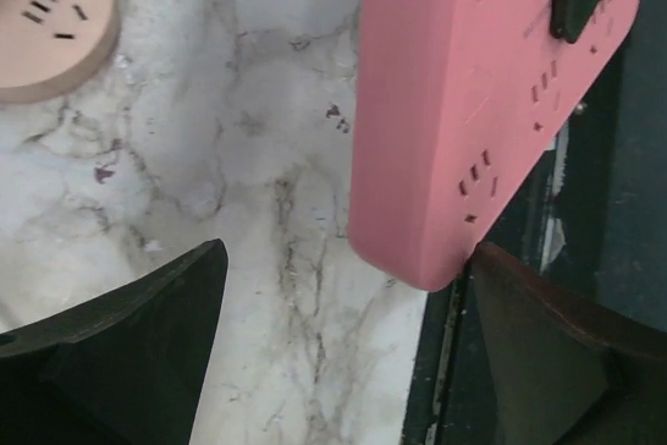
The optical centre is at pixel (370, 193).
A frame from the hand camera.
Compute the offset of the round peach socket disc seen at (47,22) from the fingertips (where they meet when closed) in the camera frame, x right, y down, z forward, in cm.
(-14.3, -9.8, 7.0)
